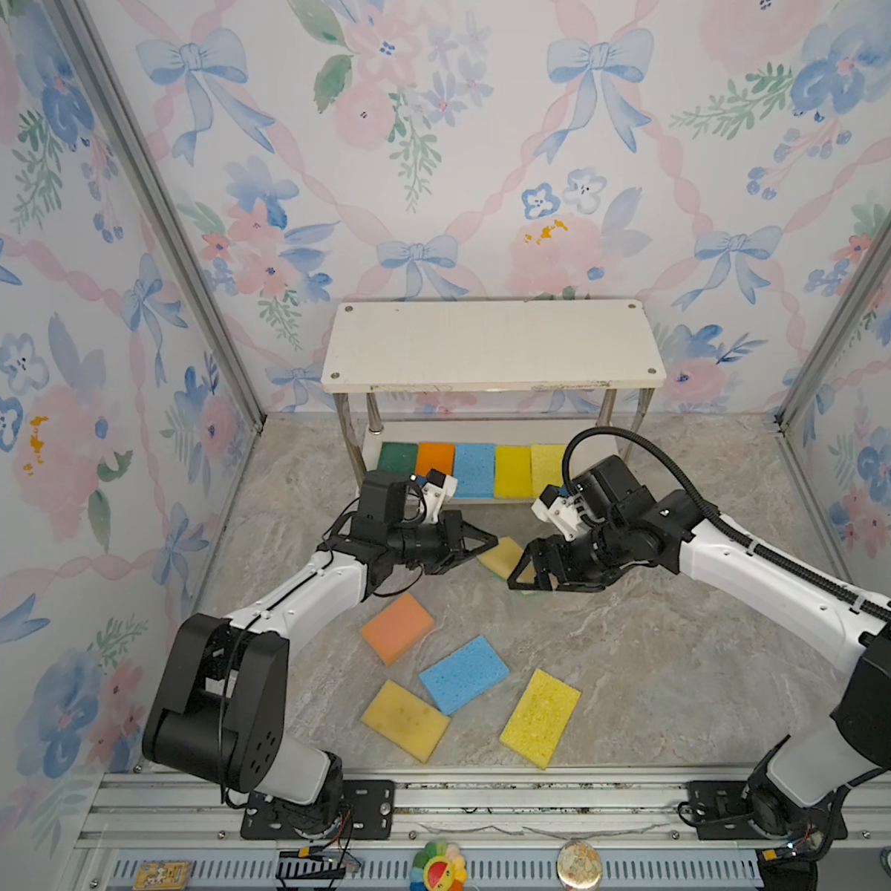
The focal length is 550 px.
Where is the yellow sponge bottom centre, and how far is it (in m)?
(537, 728), 0.814 m
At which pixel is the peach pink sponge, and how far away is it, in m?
(396, 630), 0.909 m
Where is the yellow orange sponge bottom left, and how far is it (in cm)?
(410, 723), 81.3 cm
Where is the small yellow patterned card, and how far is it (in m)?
(148, 873), 0.701 m
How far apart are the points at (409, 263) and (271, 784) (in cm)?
82.0
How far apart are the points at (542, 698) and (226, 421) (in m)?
0.833
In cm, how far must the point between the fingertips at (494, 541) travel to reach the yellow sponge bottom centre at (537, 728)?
27.9
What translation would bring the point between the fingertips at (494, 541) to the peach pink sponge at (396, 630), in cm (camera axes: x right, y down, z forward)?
-16.0, 15.4, 6.6
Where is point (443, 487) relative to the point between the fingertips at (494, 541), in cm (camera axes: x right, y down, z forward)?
-7.5, -8.3, -1.7
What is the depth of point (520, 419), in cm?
124.1
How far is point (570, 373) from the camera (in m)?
0.807
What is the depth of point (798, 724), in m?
0.832
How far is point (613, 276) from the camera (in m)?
1.012
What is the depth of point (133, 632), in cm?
84.3
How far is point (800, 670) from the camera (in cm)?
88.1
